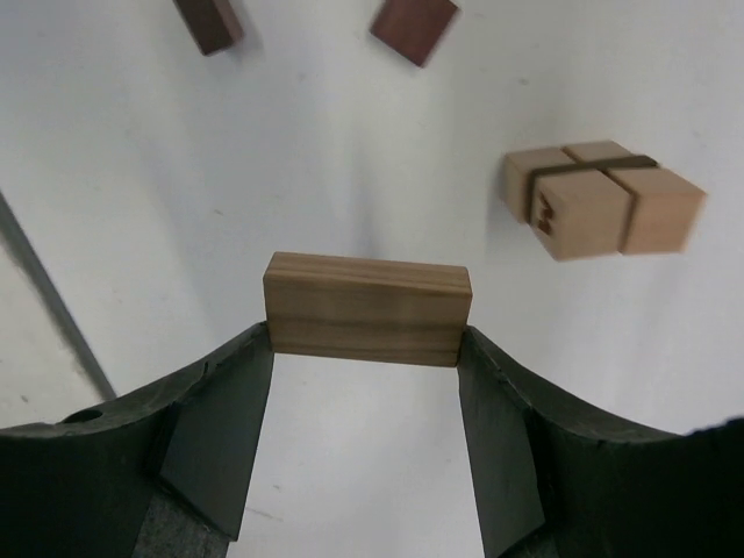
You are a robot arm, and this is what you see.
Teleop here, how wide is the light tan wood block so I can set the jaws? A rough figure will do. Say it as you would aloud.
three centimetres
